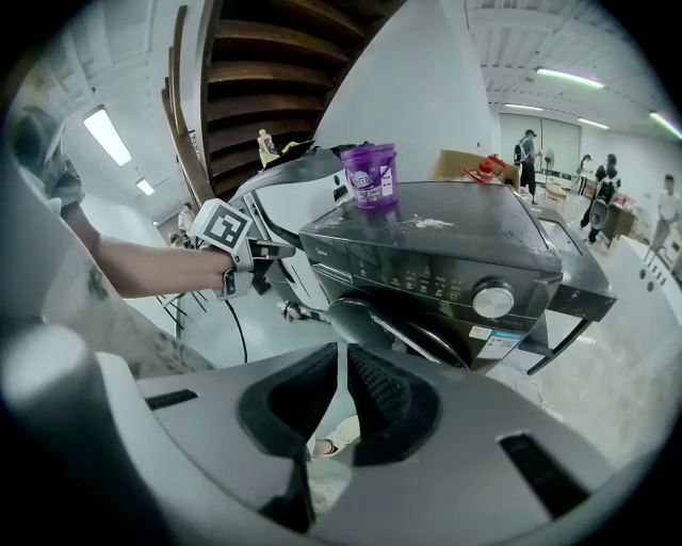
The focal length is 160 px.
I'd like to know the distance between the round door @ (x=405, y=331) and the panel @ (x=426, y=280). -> Approx. 13.8 centimeters
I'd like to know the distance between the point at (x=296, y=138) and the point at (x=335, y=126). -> Approx. 52.6 centimeters
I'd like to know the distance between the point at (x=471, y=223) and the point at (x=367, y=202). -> Approx. 30.6 centimeters
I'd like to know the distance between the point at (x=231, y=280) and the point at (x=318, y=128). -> Approx. 213.3 centimeters
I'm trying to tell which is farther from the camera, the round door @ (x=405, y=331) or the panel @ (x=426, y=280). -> The round door
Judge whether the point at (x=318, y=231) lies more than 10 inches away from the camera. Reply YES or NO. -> YES
